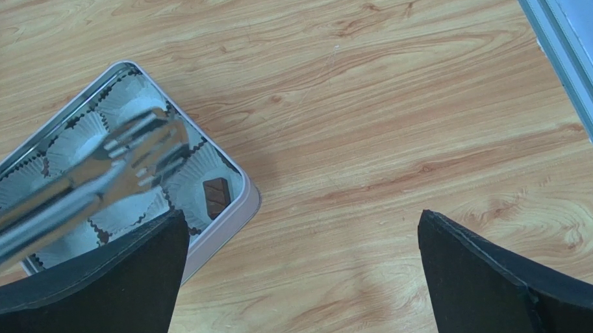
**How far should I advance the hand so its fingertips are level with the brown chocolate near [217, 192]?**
14.7 cm

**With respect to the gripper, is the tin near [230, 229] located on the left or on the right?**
Left

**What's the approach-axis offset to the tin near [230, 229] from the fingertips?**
11.0 cm

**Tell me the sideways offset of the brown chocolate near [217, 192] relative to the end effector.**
7.7 cm left

